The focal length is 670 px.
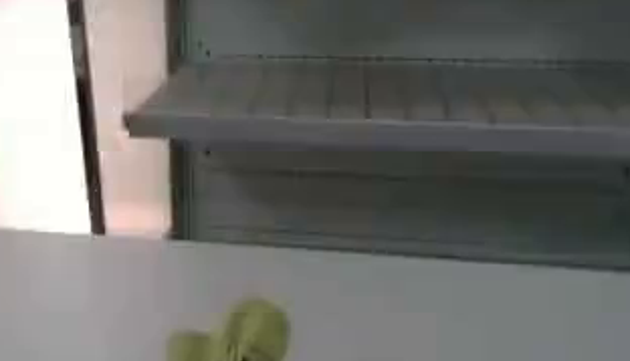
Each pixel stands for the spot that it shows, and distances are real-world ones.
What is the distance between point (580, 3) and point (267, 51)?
0.556 metres

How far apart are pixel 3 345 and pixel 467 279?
0.276 m

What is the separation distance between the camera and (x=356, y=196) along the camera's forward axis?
4.538 feet

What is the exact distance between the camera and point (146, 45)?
1.560 metres

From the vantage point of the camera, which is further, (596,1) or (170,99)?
(596,1)

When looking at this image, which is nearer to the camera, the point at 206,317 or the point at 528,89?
the point at 206,317

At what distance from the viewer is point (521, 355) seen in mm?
351

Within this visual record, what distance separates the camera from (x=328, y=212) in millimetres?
1399

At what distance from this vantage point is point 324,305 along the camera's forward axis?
0.388 meters

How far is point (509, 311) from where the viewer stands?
1.283 ft

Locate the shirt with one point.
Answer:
(243, 337)

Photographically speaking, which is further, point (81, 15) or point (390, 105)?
point (390, 105)

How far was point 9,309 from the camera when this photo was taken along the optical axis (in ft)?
1.198

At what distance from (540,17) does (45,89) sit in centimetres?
113.7

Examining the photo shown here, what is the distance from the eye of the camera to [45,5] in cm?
157.0

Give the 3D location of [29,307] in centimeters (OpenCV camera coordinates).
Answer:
(-16.8, 7.4, 36.9)

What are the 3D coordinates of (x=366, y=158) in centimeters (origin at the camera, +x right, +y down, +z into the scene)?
(9.5, -4.1, 135.9)

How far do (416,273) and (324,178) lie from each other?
37.44 inches
